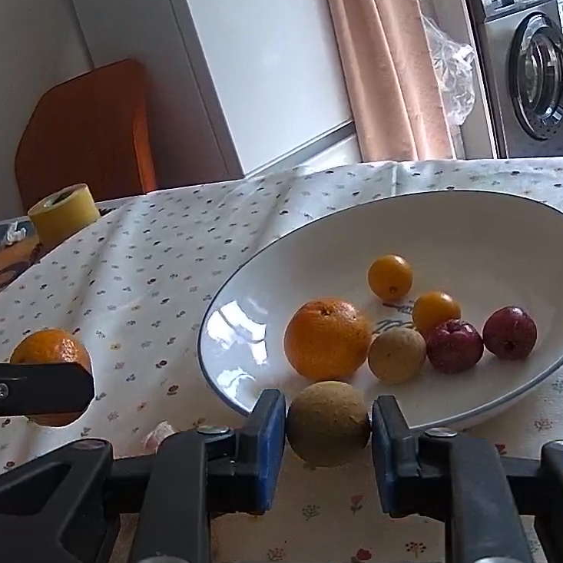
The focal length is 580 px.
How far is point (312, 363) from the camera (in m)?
0.27
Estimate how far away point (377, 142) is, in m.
1.30
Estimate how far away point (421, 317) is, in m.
0.28
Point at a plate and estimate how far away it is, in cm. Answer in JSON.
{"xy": [469, 237], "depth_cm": 33.4}
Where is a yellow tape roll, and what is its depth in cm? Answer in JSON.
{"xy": [62, 214], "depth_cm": 58.8}
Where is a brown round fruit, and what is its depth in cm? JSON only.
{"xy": [327, 422], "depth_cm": 12.6}
